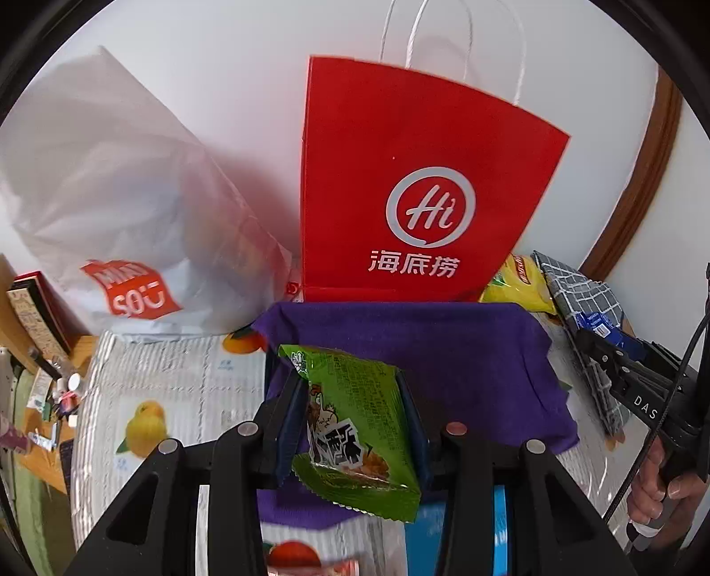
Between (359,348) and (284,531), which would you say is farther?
(359,348)

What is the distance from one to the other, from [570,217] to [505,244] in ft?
1.078

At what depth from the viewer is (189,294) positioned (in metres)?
0.204

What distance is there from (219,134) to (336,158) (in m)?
0.171

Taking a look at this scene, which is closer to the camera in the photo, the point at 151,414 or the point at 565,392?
the point at 151,414

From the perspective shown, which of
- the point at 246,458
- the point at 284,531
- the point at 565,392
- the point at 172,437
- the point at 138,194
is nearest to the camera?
the point at 246,458

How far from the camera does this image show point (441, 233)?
0.809 ft

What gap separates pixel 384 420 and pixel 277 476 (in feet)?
0.133

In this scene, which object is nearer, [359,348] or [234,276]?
[234,276]

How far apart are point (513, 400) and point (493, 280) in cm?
16.3

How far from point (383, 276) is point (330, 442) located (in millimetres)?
215

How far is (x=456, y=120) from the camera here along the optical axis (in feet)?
0.550

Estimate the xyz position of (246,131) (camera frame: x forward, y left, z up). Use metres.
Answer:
(0.254, 0.120, 0.178)

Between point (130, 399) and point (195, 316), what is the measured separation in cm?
13.2

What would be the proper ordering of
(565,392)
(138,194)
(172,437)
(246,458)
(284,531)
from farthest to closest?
(565,392), (172,437), (284,531), (138,194), (246,458)

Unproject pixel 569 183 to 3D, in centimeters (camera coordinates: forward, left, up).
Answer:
(35.5, -38.6, 19.9)

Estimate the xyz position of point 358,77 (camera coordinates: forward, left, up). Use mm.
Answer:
(141, -3, 139)

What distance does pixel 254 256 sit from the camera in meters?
0.253

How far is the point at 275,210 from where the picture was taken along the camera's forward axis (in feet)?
1.084

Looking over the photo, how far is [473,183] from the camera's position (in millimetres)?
209

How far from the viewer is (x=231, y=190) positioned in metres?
0.231

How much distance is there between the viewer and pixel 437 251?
26.4cm

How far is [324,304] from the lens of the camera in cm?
29.0
